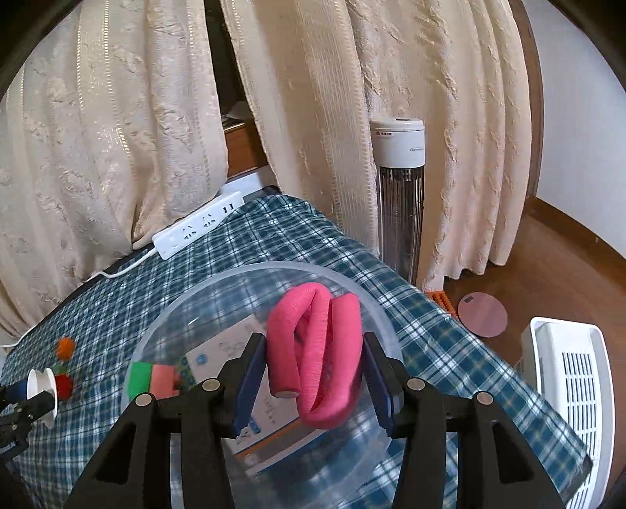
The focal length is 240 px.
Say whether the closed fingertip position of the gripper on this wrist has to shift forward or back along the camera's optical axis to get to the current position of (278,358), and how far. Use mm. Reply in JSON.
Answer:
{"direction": "back", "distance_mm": 23}

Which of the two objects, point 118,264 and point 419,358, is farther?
point 118,264

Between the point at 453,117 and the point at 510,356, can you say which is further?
the point at 510,356

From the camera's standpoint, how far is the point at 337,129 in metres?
0.371

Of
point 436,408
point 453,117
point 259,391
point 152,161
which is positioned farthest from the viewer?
point 453,117

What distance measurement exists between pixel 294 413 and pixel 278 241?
0.237 metres

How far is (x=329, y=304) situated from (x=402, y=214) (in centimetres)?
47.9

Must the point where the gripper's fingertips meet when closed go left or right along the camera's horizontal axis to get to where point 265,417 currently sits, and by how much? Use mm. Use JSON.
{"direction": "left", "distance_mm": 30}

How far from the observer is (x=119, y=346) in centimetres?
22.7

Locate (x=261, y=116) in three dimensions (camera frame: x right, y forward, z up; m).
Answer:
(-0.104, 0.390, 0.311)

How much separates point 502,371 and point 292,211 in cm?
36.3

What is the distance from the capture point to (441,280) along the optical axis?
94.0 centimetres

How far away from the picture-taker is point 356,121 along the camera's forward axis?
346mm

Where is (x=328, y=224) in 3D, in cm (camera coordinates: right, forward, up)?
(2.0, 34.1, 7.2)

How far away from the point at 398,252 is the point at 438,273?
372 mm

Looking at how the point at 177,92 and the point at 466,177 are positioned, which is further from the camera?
the point at 466,177

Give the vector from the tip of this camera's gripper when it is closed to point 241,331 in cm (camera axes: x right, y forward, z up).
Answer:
(-5.4, 3.7, -0.4)

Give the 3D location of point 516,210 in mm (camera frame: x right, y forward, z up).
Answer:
(993, 844, 318)

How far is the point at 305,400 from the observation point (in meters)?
0.098

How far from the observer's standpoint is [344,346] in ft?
0.350

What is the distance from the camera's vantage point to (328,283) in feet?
0.667

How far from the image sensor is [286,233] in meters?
0.337

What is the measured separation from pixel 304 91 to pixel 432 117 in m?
0.397

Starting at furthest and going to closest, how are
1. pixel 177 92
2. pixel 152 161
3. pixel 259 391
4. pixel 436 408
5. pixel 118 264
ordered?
pixel 118 264 > pixel 152 161 > pixel 177 92 > pixel 259 391 > pixel 436 408

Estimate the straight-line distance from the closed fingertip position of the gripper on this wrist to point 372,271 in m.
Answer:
0.132

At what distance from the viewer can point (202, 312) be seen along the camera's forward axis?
0.773 feet

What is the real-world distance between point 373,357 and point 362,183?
1.311 ft
